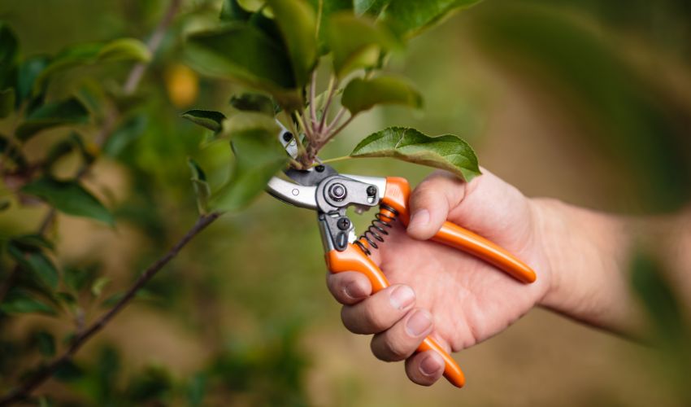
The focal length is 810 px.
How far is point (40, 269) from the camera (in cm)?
49.6
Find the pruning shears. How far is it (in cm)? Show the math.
Pixel: (391, 209)
Edge pixels: (286, 170), (528, 282)
Span in the image = √((528 - 286)² + (282 - 170)²) = 267 px
Actual span ≈ 15.7 cm
Depth = focal length · actual span / span in the image = 810 · 15.7 / 267 = 47.6 cm
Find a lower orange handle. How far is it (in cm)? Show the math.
Pixel: (380, 284)
Edge pixels: (336, 250), (464, 383)
Span in the image = √((464 - 336)² + (383 - 250)²) = 185 px
Actual span ≈ 11.0 cm
Depth = focal length · actual span / span in the image = 810 · 11.0 / 185 = 48.2 cm
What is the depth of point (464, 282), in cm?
57.6
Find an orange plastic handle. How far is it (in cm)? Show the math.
Pixel: (458, 234)
Edge pixels: (384, 191), (534, 279)
Span in the image = √((534 - 384)² + (279 - 191)²) = 174 px
Actual span ≈ 10.9 cm
Depth = focal length · actual span / span in the image = 810 · 10.9 / 174 = 50.7 cm
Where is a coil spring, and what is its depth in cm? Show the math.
Pixel: (377, 229)
Edge pixels: (362, 250), (393, 208)
Span in the image = √((393 - 362)² + (250 - 208)²) = 52 px
Actual span ≈ 3.2 cm
Depth = focal length · actual span / span in the image = 810 · 3.2 / 52 = 49.8 cm
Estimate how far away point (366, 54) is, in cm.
35.5
